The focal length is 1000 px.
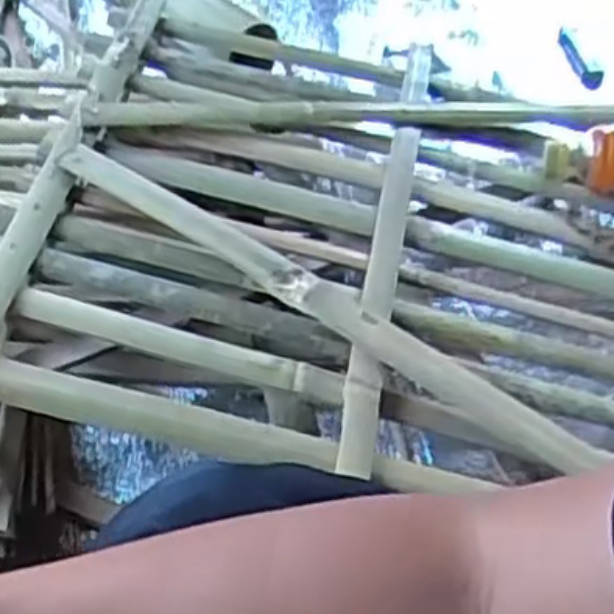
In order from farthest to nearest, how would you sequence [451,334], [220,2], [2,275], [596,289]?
[220,2] → [596,289] → [451,334] → [2,275]

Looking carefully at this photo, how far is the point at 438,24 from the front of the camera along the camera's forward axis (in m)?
1.007

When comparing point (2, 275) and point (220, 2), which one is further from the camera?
point (220, 2)

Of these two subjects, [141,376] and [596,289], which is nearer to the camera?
[141,376]

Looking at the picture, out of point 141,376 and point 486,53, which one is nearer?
point 141,376

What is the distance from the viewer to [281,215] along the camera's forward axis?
757 millimetres

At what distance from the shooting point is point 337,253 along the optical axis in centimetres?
73.7

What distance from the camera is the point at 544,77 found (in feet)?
3.810

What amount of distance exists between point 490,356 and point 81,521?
298mm

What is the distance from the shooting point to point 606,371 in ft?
2.354

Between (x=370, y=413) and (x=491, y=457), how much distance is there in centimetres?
9.0

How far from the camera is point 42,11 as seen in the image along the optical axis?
1.008m

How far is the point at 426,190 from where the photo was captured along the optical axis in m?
0.808

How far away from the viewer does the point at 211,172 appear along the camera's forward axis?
76.6 cm

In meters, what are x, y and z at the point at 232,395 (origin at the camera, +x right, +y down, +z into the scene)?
(-0.052, 0.062, 0.695)

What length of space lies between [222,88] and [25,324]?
31.4 cm

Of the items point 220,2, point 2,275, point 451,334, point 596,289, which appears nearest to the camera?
point 2,275

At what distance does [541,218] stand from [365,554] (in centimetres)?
50.8

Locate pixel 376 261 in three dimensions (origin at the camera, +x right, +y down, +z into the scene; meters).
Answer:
(0.048, -0.032, 0.731)

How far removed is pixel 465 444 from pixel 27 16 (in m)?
0.657

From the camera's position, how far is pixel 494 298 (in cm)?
75.2

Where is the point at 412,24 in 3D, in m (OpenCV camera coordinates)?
(0.100, -0.278, 1.029)

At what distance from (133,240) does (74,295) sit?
0.199 feet
